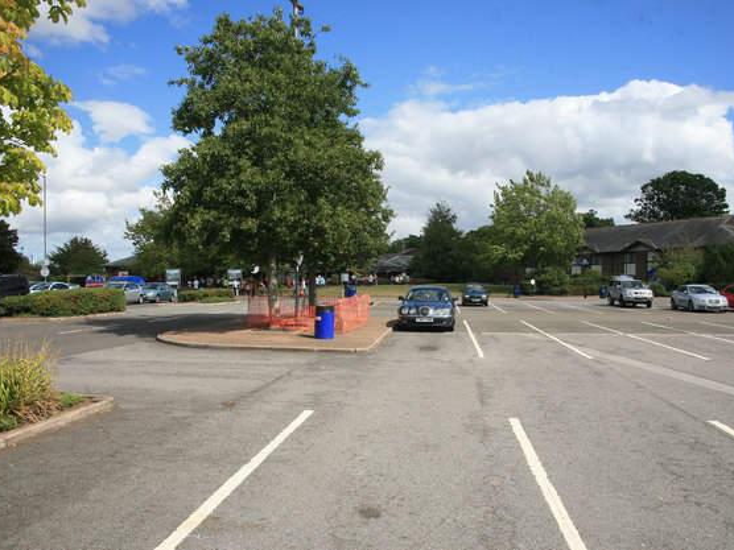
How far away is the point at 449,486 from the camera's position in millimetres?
4309

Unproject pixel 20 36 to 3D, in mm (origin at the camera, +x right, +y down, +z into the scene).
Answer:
(-3422, -2360, 5132)

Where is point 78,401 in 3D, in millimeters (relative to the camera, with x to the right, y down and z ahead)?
(-3722, 1634, 6707)

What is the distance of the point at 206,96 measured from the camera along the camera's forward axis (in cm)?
1503

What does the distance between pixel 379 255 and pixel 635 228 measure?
60.5 m

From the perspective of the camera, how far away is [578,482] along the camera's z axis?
4407mm

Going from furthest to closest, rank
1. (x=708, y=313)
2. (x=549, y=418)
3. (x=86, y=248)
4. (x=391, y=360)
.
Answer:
(x=86, y=248)
(x=708, y=313)
(x=391, y=360)
(x=549, y=418)

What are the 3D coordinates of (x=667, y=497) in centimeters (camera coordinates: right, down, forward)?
(236, 175, 409)

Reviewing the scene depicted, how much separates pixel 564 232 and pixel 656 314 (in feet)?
97.5

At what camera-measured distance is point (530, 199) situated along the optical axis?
55937 millimetres

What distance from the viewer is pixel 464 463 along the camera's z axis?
486 cm

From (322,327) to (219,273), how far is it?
5158 centimetres

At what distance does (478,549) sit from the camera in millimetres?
3272

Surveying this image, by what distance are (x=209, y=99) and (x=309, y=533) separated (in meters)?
14.0

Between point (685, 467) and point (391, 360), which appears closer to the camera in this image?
point (685, 467)

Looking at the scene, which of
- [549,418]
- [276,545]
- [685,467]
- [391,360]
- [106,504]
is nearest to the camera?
[276,545]

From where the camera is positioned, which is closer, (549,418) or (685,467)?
(685,467)

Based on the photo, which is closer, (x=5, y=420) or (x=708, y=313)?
(x=5, y=420)

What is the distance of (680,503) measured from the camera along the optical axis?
399 centimetres

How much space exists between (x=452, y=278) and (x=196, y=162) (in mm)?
62414

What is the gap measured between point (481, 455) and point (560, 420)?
184 cm

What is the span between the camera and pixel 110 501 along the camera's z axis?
396 cm

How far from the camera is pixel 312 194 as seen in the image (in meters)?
14.9
